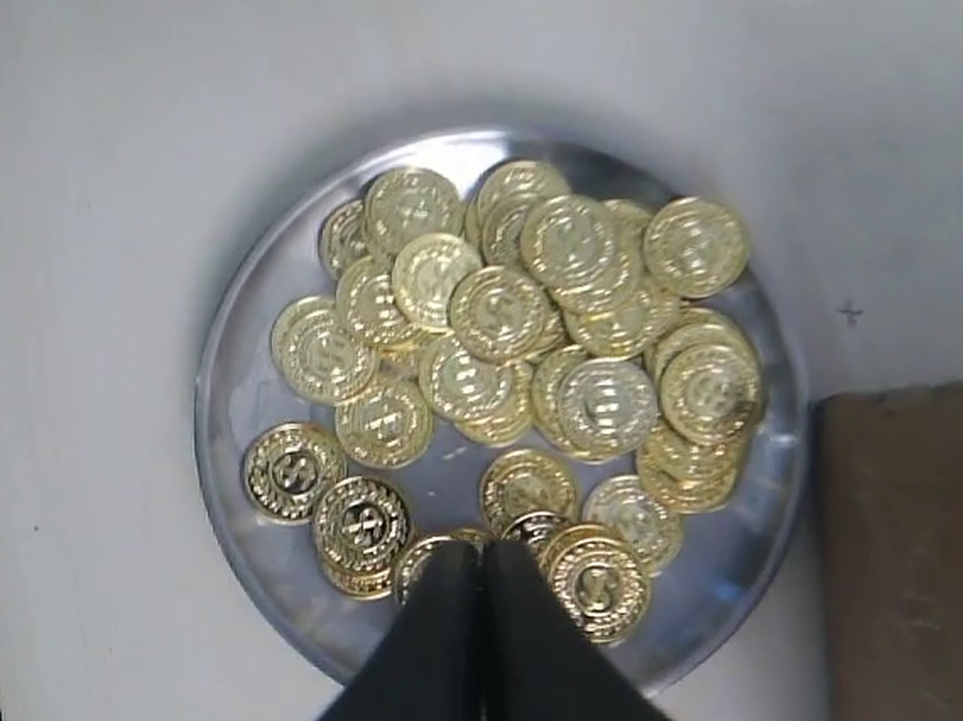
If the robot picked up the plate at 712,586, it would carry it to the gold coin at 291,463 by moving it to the left in the frame.
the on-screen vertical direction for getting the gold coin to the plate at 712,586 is down
